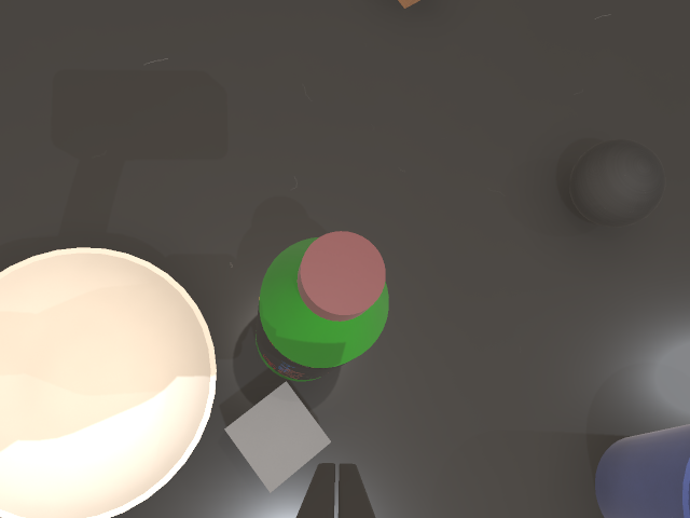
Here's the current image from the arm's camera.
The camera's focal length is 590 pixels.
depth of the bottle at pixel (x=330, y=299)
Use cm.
20.1 cm
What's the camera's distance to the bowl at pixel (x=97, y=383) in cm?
32.4 cm
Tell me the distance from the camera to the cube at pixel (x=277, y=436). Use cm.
29.9 cm
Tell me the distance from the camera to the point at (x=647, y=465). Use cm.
30.7 cm
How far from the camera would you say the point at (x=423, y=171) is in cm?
39.5 cm
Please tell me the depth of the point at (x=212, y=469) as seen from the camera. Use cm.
32.6 cm
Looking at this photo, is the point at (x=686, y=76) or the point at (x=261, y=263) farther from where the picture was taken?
The point at (x=686, y=76)
